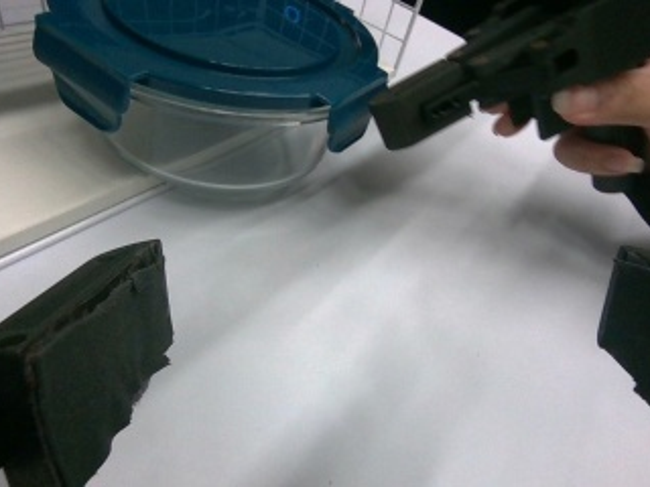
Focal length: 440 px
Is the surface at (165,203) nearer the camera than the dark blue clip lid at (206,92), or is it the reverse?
dark blue clip lid at (206,92)
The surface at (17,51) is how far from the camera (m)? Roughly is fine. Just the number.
0.26
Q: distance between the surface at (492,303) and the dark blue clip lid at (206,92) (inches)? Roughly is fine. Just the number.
7
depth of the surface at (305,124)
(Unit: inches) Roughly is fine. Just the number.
8
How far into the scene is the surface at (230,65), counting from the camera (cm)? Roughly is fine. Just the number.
19
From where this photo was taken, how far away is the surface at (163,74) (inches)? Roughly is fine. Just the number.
7
